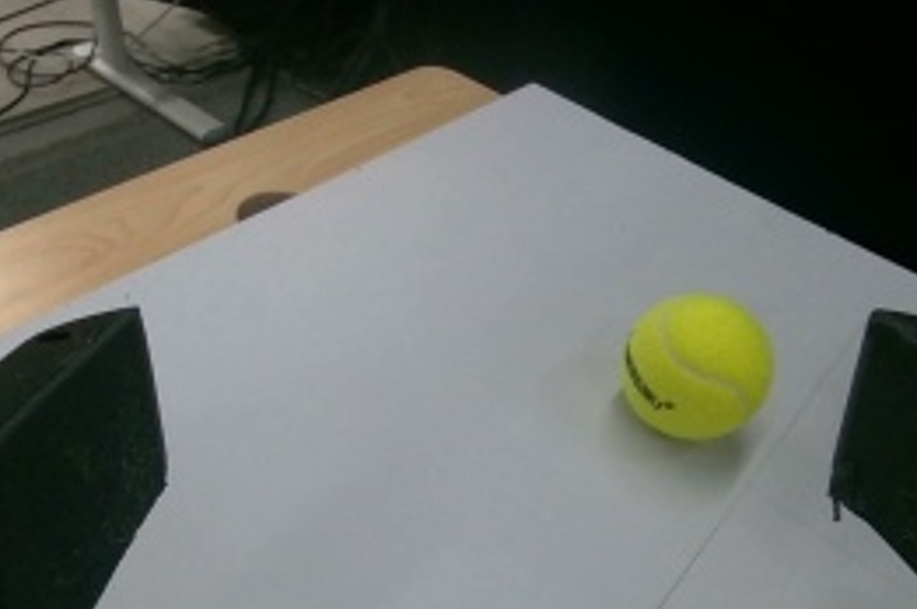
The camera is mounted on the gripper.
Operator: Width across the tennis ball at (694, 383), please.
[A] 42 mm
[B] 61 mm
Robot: B
